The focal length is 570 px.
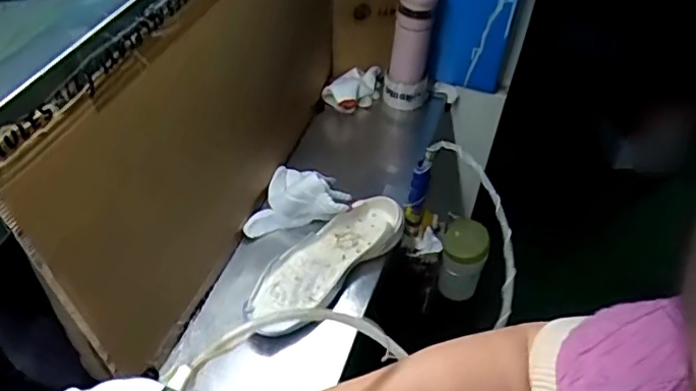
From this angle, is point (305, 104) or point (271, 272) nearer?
point (271, 272)

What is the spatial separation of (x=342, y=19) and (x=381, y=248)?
0.446m

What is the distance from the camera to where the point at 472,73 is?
1.159m

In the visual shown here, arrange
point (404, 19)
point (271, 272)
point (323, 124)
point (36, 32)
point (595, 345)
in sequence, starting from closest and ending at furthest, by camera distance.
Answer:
point (595, 345)
point (36, 32)
point (271, 272)
point (404, 19)
point (323, 124)

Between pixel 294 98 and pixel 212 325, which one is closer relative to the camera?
pixel 212 325

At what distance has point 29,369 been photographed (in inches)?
28.19

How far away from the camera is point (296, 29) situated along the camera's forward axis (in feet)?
3.092

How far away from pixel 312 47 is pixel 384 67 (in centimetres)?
17.4

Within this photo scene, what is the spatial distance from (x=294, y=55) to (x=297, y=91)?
0.238 feet

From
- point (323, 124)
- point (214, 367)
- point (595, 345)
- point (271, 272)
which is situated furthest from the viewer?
point (323, 124)

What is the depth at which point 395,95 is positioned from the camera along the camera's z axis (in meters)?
1.091

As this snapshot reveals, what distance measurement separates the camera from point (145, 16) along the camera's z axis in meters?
0.516

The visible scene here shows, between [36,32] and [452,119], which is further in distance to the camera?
[452,119]

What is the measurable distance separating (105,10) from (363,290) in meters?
0.509

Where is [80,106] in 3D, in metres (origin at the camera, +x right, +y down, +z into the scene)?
(-0.218, -0.073, 0.462)

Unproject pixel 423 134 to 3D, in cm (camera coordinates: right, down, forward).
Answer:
(15.8, -12.6, 117.7)

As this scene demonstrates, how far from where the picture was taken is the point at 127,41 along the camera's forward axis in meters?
0.496

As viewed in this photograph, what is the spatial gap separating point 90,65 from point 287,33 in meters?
0.501

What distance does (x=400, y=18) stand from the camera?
1009 mm

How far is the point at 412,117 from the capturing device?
3.760 ft

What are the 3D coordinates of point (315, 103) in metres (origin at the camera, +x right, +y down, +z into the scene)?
(-0.061, -0.175, 1.075)

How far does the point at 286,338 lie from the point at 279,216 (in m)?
0.196

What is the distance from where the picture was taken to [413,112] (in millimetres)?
1142
